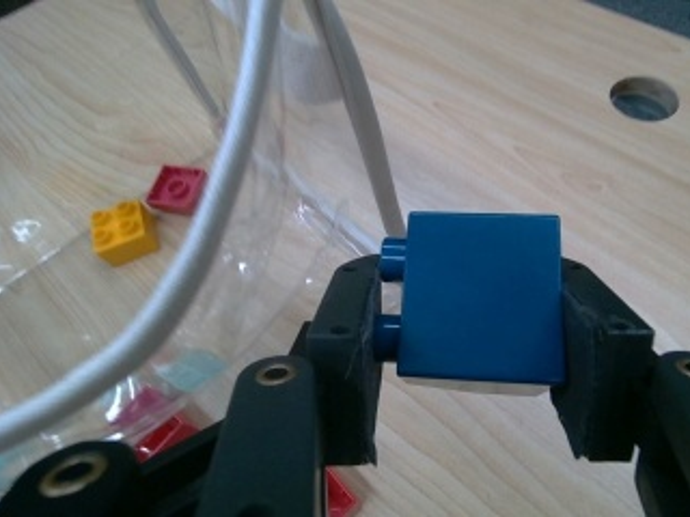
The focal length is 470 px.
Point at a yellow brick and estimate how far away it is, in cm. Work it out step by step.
Location: (123, 235)
Edge pixels: (114, 207), (133, 260)
Apparent size = sqrt((133 - 114)**2 + (260 - 207)**2) = 56 px
Real size ~ 3.6 cm
Depth = focal length * real size / apparent size = 470 * 3.6 / 56 = 30.2 cm
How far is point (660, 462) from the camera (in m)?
0.068
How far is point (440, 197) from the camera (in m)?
0.315
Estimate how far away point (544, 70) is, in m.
0.373
